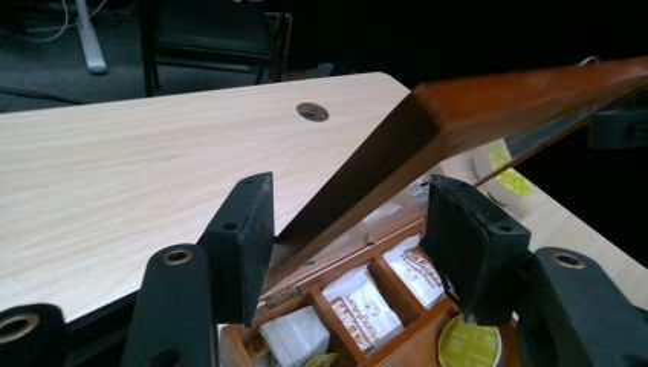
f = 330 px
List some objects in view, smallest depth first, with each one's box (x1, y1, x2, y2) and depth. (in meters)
white packet: [260, 306, 330, 367]; 0.211 m
white packet: [322, 265, 403, 353]; 0.253 m
white packet: [384, 235, 443, 309]; 0.279 m
black chair: [138, 0, 289, 96]; 1.031 m

